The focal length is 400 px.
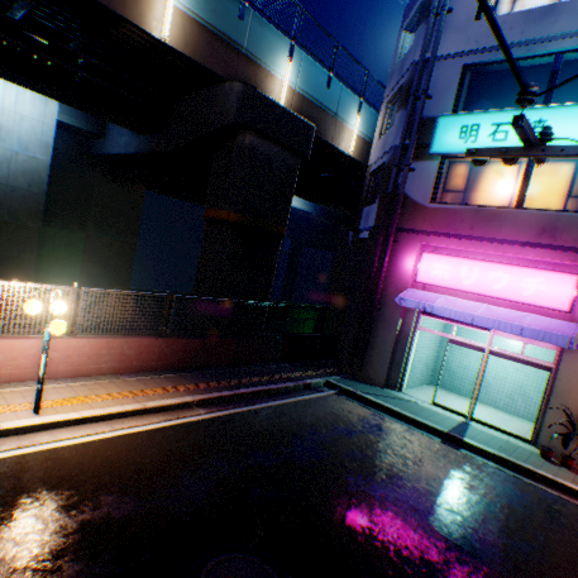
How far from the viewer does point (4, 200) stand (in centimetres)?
1705

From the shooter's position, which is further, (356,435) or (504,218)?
(504,218)

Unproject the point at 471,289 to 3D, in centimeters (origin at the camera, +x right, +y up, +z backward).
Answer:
(584, -3, -1323)

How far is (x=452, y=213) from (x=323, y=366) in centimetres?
735

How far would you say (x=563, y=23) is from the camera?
1222 centimetres

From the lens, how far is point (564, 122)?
39.0ft

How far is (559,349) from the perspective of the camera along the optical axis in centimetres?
1182

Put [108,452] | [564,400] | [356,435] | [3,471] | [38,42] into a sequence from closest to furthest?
[3,471] → [108,452] → [356,435] → [564,400] → [38,42]

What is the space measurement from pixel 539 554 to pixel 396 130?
13.4 meters

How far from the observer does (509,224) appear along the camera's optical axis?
1263cm

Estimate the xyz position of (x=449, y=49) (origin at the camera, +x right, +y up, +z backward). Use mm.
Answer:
(5473, 8138, -14318)

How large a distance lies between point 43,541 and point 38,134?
17877 millimetres

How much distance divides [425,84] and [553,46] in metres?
3.63

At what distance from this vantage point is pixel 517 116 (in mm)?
3480

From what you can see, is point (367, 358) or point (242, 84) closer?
point (242, 84)

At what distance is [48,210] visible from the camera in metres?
20.3

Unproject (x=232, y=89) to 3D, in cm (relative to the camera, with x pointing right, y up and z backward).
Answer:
(-191, 663, -1366)

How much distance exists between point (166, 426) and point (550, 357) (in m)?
13.2

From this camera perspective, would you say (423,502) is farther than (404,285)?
No

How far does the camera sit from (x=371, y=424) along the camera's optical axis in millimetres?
11489

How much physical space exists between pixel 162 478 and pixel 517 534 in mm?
6574

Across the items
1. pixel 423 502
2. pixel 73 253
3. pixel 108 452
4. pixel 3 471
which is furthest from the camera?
pixel 73 253

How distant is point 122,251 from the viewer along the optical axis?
23.6 m
